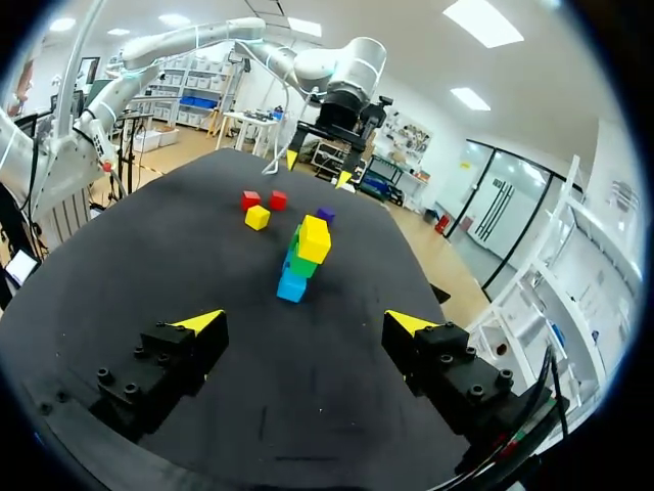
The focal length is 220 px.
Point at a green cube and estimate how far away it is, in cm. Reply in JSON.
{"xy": [302, 268], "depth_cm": 26.9}
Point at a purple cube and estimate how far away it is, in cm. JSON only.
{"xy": [328, 212], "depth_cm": 49.0}
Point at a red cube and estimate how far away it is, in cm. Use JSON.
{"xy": [278, 199], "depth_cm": 45.8}
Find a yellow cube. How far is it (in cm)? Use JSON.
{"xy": [314, 246], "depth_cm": 24.9}
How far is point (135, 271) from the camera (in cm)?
19.9
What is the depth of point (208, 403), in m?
0.131
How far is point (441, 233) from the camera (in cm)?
410.9
